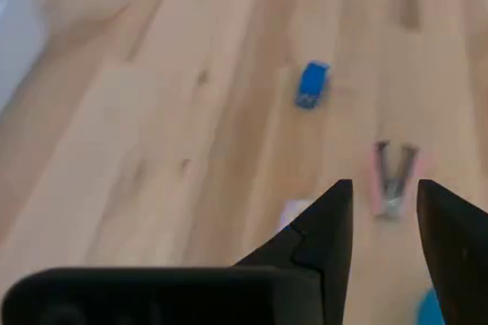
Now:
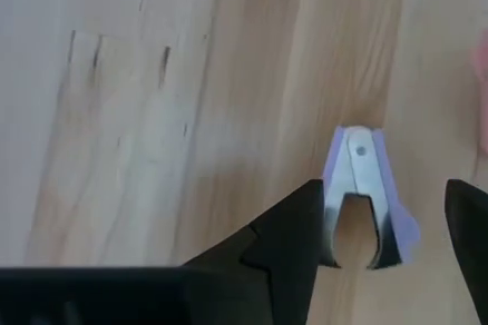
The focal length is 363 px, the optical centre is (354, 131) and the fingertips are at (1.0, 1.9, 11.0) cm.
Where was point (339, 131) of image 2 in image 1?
[289, 202]
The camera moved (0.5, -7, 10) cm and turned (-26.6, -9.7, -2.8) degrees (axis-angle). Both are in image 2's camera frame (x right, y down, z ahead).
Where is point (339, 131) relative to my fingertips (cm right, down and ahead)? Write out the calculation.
Same point in image 1: (289, 202)
Lens distortion: small
With the camera's turn undone = (289, 202) rotated by (26.6, 9.7, 2.8) degrees = (352, 28)
Disparity in y = 28 - 131 = -103 px
Pixels from centre = 28 - 131 = -103 px
Depth = (focal length × move down - pixels from centre × move ahead) / disparity = (363 × (-7) - (-103) × 10) / (-103) = (-2541 - (-1030)) / (-103) = -1511 / (-103) = 14.7 cm
Right of the camera = (x - centre x) × depth / focal length = (339 - 354) × 14.7 / 363 = -0.6 cm
Down from the camera = (y - centre y) × depth / focal length = (131 - 131) × 14.7 / 363 = 0.0 cm
Offset = (right, down, depth) - fingertips = (-0.6, 0.0, 14.7) - (1.0, 1.9, 11.0) = (-1.6, -1.9, 3.7) cm
Between the fingers? no
